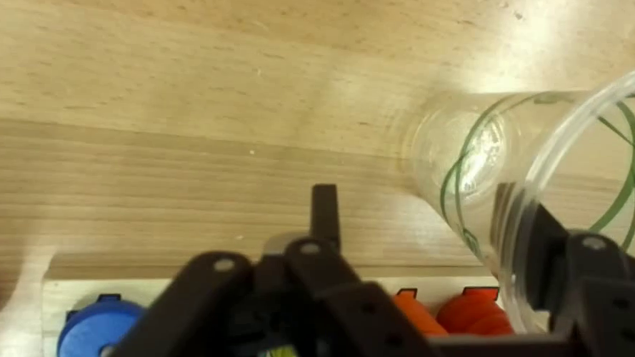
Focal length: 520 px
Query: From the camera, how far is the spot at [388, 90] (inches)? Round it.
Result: 9 inches
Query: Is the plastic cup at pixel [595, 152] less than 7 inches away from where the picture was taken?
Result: no
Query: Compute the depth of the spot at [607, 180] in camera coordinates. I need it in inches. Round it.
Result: 11 inches
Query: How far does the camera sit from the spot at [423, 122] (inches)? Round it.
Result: 9 inches
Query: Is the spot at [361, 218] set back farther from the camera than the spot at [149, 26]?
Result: yes
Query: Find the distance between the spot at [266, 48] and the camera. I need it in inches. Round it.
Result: 8 inches
